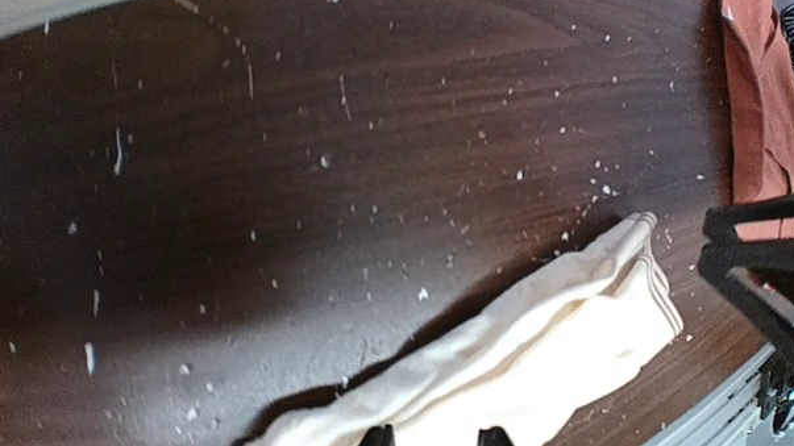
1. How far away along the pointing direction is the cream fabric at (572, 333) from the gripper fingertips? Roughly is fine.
Approximately 9 cm.
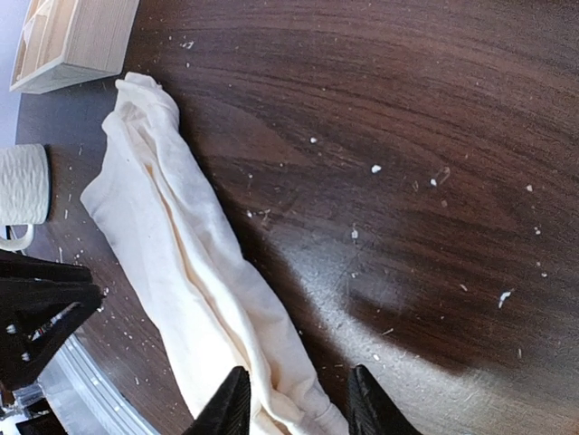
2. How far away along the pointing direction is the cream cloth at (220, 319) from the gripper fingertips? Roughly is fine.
Approximately 3 cm.
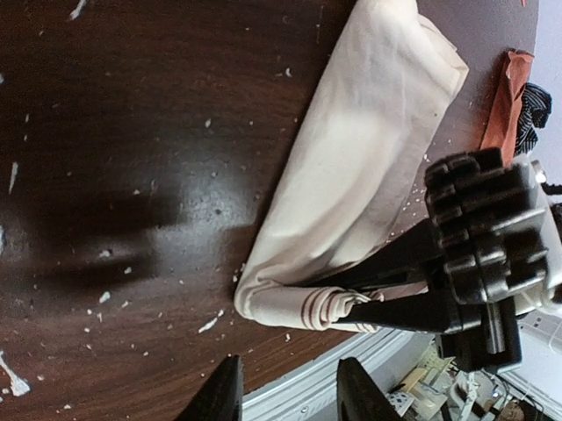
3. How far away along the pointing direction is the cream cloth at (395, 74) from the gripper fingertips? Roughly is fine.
Approximately 10 cm.
